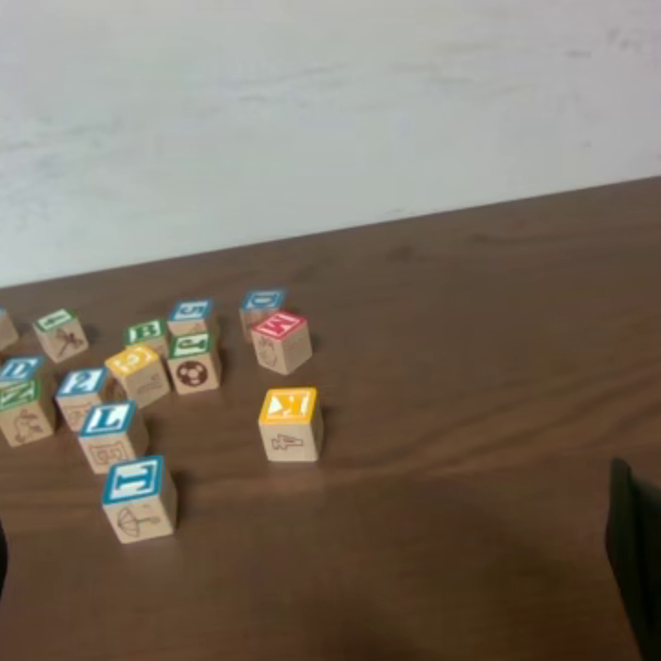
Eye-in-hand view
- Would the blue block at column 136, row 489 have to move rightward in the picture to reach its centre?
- yes
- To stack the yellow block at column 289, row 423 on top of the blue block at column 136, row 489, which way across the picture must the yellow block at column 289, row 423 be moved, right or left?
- left
